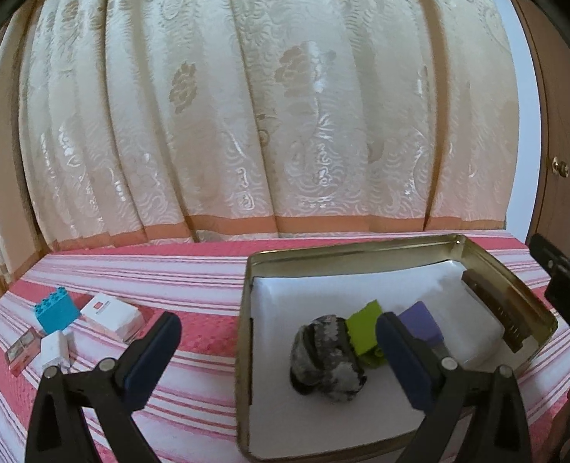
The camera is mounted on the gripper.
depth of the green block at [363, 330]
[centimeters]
Estimated at 15.7 cm.
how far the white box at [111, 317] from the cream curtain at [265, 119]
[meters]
Just about 0.328 m.
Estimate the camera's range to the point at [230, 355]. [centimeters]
I'd estimate 18.3 cm.
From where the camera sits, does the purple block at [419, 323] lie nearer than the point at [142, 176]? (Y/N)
Y
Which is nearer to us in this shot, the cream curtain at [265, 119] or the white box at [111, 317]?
Going with the white box.
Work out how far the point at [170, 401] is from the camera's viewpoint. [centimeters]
13.4 cm, roughly.
